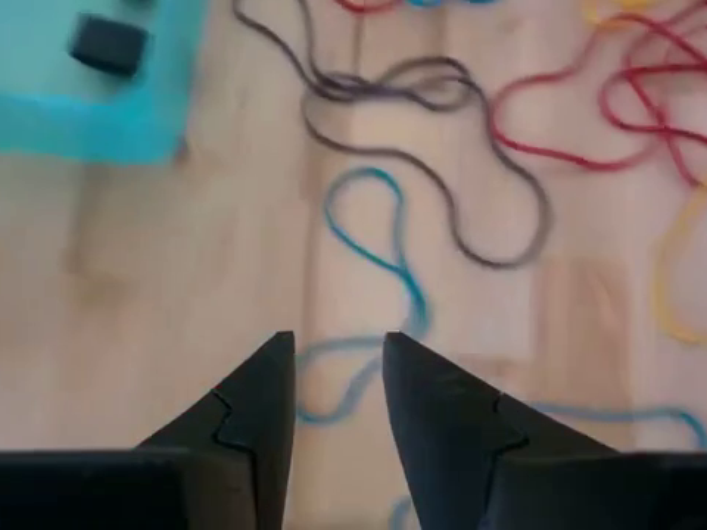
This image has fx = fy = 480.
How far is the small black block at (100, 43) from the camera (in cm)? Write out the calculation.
Physical size ≈ 3.4 cm
Edge pixels: (75, 37), (142, 55)
Size in the image = √((142 − 75)² + (55 − 37)²) = 69 px
Depth = focal length × physical size / size in the image = 480 × 3.4 / 69 = 23.7 cm
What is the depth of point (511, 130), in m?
0.23
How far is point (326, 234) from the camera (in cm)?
22.4
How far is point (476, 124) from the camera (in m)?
0.23
